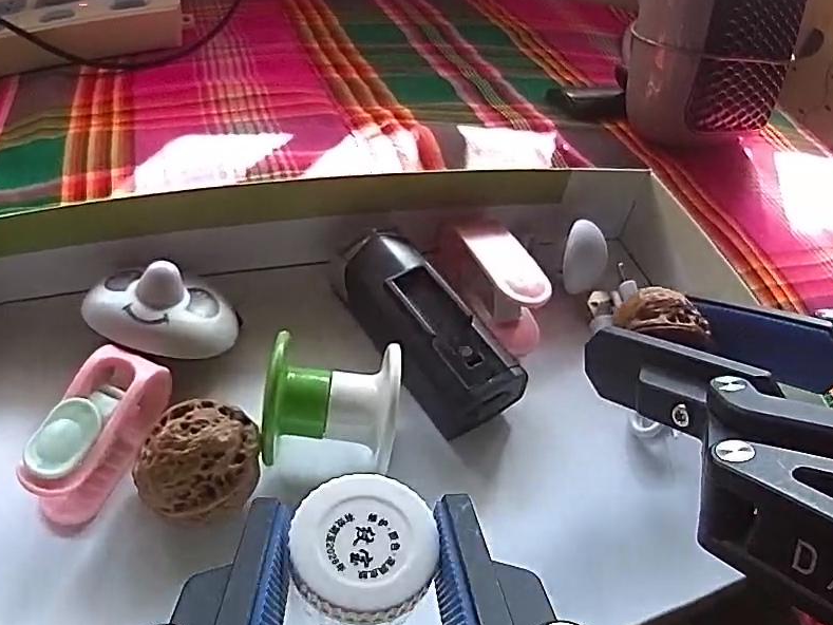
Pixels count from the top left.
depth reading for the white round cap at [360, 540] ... 0.110m.
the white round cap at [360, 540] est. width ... 0.026m.
